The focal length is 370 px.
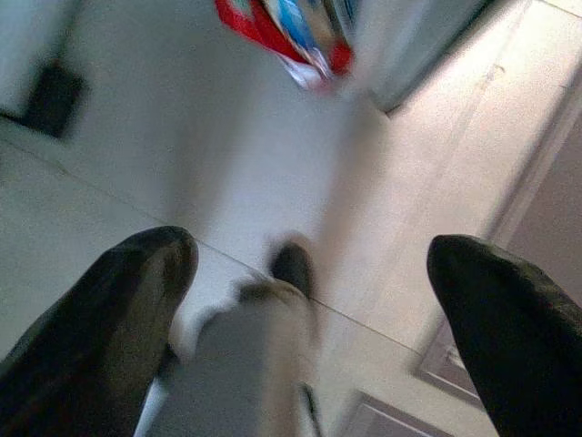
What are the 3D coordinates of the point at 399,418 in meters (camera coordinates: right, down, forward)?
(0.185, 0.347, 0.625)

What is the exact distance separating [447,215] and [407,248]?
0.08m

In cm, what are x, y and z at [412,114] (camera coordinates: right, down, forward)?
(19.2, -15.8, 58.3)

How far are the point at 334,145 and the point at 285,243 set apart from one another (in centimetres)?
18.2

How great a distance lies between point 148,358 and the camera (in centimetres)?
7.6

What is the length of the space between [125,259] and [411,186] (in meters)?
0.57

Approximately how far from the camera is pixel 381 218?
602 millimetres

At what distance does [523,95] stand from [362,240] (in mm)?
332

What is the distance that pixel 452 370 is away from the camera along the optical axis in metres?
0.60

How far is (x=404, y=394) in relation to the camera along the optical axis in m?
0.62

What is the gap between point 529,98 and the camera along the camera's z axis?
1.845ft

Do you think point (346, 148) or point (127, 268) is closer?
point (127, 268)

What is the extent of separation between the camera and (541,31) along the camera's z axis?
0.56 metres

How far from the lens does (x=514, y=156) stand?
0.57m

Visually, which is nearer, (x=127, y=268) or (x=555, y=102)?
(x=127, y=268)

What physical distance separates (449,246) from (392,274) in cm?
53.5

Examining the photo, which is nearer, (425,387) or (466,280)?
(466,280)

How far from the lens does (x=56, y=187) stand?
656 millimetres

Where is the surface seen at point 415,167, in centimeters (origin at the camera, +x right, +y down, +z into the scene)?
(19.8, -7.4, 58.9)

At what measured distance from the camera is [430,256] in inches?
4.14

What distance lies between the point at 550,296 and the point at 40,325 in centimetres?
8.9
